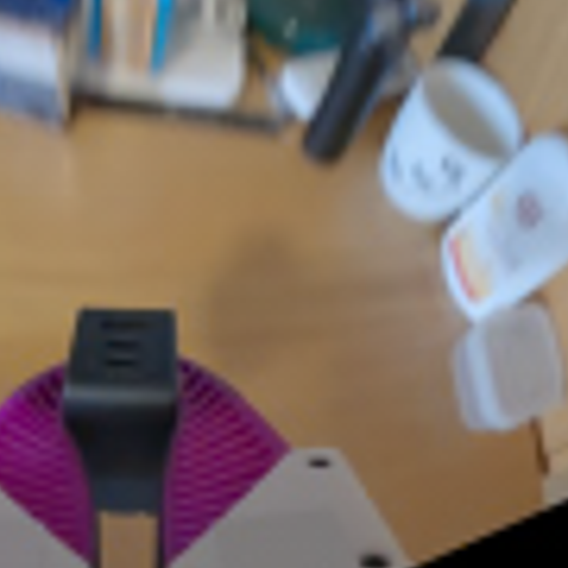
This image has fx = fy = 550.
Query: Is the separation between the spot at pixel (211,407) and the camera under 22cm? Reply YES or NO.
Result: YES.
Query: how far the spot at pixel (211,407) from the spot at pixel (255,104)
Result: 35.4cm.
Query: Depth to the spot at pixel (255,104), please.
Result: 44.2cm.
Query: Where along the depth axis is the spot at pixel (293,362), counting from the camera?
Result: 36.3cm.
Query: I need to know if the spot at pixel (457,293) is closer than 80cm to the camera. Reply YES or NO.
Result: YES.
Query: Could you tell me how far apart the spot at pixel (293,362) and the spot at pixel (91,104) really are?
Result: 24.8cm.
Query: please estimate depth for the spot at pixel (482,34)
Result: 39.3cm.
